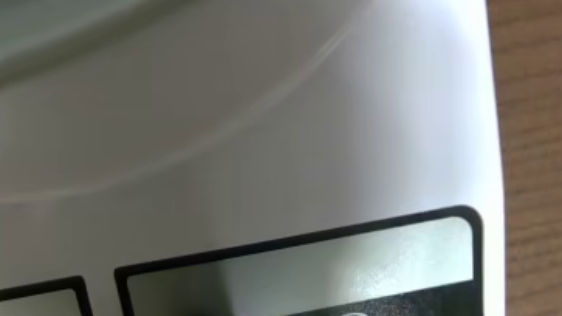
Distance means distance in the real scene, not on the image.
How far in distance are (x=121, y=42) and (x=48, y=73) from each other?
0.044 feet

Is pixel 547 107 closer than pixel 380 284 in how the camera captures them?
No

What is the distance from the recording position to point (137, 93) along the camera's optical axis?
3.31 inches

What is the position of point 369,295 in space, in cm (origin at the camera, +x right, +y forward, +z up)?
(1.6, 9.6, -2.6)

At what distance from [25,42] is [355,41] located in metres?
0.056

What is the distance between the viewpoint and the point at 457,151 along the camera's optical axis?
0.316ft

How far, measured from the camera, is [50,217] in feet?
0.264

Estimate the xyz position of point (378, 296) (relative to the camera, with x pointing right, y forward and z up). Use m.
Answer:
(0.018, 0.097, -0.026)

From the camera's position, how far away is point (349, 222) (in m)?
0.093

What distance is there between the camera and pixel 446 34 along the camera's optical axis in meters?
0.094

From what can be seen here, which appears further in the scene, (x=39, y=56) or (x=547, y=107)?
(x=547, y=107)

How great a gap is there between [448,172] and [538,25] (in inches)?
1.96

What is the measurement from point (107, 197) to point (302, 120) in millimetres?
36

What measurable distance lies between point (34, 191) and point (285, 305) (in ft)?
0.162

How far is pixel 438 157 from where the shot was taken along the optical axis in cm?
9.5

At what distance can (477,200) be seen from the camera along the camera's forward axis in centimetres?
9.8

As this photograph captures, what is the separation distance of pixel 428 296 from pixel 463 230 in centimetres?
1.4

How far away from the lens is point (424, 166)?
3.74 inches

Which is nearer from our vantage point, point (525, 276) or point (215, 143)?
point (215, 143)

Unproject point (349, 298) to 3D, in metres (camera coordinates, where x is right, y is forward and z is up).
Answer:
(0.012, 0.095, -0.026)

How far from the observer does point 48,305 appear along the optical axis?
3.25 inches
